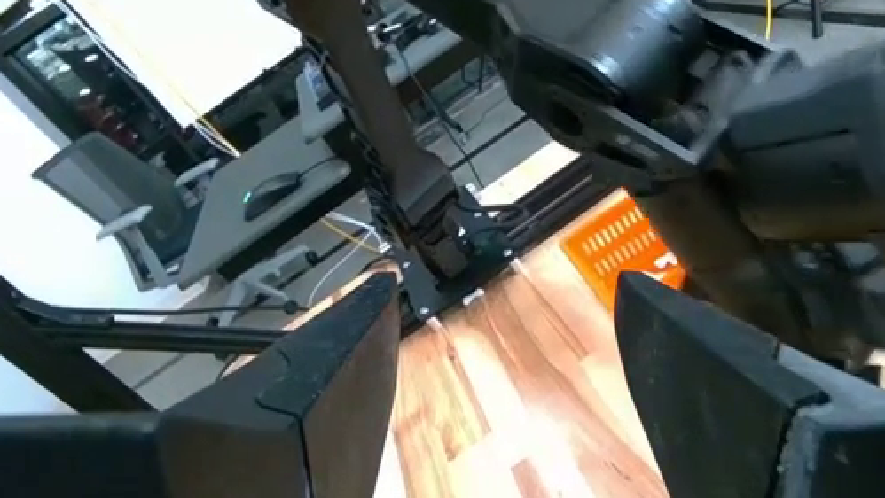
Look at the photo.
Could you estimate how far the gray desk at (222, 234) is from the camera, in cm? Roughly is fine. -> The camera is 105 centimeters from the gray desk at (222, 234).
